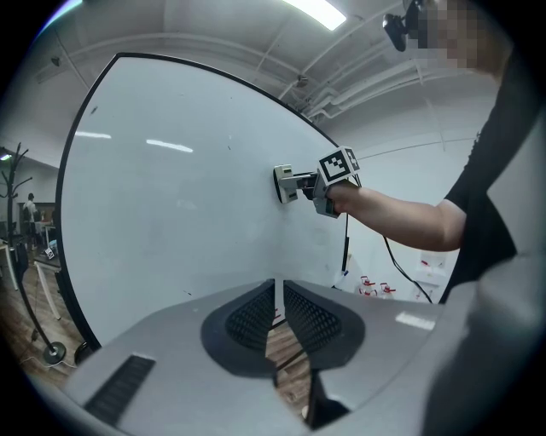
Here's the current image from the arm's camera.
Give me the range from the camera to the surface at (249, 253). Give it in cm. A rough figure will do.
36 cm

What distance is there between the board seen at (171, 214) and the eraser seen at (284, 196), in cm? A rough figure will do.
29 cm

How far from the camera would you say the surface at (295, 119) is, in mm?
456 mm

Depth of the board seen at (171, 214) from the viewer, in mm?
234 mm

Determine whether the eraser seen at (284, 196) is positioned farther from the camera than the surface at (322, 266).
nope

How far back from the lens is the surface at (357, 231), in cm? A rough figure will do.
163 cm

